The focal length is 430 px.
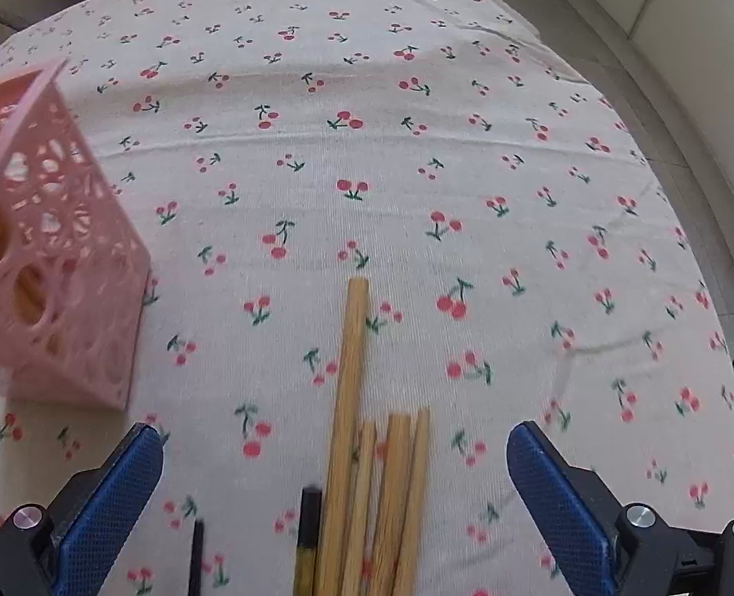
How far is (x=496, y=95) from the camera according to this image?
22.7 cm

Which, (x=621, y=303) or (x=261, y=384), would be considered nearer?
(x=261, y=384)

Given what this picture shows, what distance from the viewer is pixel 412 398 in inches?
5.89

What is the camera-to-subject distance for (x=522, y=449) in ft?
0.34

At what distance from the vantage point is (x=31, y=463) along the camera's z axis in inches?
4.82

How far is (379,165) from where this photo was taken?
194mm

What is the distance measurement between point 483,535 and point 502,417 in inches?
1.74

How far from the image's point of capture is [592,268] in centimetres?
18.0

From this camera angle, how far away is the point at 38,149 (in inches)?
3.09

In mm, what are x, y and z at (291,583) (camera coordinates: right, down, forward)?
(-24, 96, 118)

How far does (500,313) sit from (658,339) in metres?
0.09

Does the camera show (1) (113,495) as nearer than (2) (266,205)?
Yes

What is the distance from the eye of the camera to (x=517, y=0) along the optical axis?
0.83 m

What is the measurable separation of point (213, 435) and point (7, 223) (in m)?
0.10

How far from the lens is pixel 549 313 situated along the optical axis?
168mm

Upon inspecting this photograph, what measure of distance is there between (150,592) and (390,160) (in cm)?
20.9

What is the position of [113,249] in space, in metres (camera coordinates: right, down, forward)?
(-0.088, -0.018, 0.131)

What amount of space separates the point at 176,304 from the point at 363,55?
6.83 inches

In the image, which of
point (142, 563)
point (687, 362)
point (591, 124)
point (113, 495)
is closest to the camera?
point (113, 495)

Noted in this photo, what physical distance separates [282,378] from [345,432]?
30mm

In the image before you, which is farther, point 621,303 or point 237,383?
point 621,303

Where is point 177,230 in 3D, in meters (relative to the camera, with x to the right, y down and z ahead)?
(-0.082, -0.030, 0.172)

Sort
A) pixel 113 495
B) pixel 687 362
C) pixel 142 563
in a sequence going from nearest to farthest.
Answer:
pixel 113 495
pixel 142 563
pixel 687 362
